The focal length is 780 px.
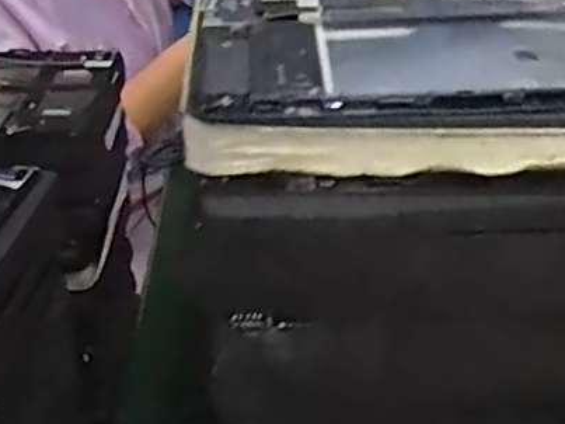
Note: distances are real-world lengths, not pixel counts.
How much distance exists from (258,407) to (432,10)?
0.640 feet

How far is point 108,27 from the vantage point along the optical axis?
1.022 meters

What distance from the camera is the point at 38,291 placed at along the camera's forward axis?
0.477 m

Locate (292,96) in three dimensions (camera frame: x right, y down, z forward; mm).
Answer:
(3, -40, 270)

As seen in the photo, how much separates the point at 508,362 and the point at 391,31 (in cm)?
14.5

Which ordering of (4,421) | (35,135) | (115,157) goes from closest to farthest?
(4,421), (35,135), (115,157)

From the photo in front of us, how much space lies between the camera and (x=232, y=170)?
279 mm

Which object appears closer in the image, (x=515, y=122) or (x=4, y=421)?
(x=515, y=122)

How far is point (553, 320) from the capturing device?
32.2 cm

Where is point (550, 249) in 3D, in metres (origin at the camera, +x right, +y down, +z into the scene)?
(0.098, 0.014, 0.299)

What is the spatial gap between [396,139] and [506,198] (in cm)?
4.7

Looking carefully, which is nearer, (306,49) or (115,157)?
(306,49)

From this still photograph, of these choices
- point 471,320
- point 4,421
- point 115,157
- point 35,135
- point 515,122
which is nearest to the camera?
point 515,122

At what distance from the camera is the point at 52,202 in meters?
0.495

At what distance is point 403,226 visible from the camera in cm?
28.9

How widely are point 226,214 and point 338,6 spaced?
10.7 centimetres

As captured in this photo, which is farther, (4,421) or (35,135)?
(35,135)

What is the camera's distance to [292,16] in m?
0.314

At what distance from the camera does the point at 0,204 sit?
17.89 inches

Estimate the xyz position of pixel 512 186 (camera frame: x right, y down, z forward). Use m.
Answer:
(0.080, -0.009, 0.283)

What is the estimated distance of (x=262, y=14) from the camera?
31.4 centimetres

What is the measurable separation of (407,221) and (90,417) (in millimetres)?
338

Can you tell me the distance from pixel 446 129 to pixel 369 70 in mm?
37
